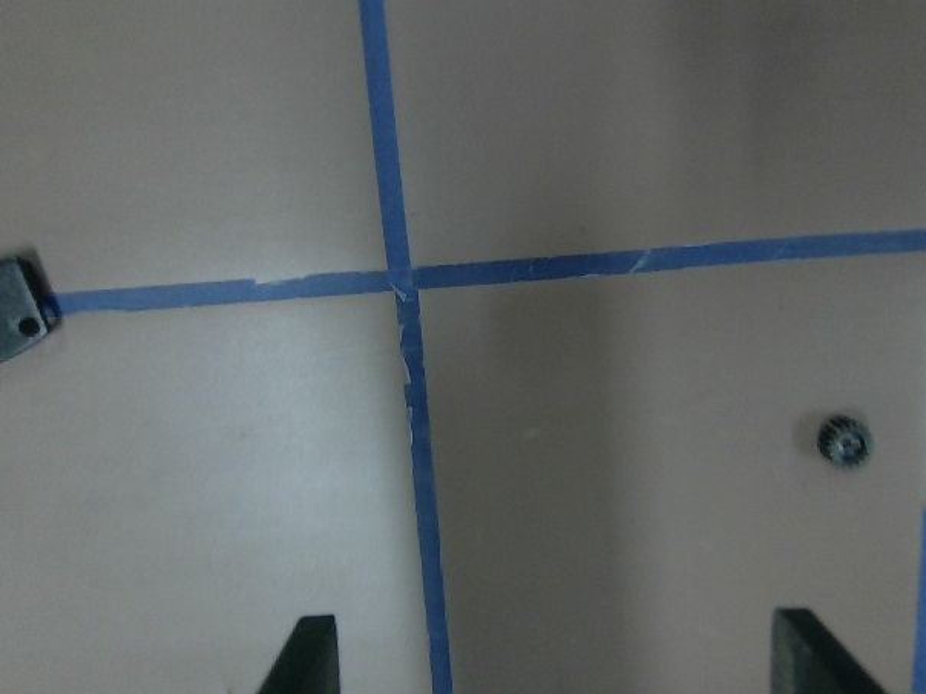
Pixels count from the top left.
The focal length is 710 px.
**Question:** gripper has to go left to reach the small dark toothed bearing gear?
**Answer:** no

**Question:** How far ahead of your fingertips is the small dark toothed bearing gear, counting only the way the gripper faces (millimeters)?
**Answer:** 171

